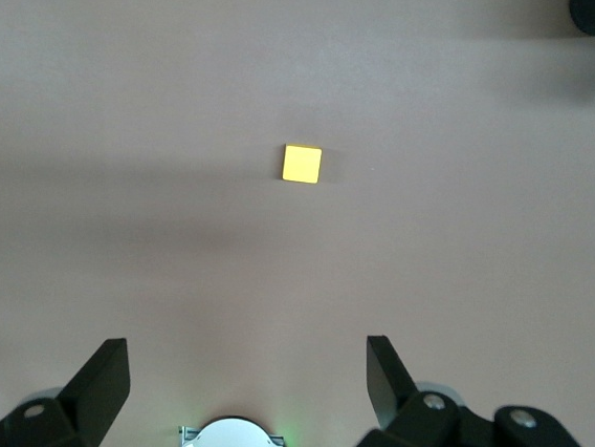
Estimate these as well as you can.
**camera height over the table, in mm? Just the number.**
619

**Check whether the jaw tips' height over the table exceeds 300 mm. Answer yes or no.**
Yes.

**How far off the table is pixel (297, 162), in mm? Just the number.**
35

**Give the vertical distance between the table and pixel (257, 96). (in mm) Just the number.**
0

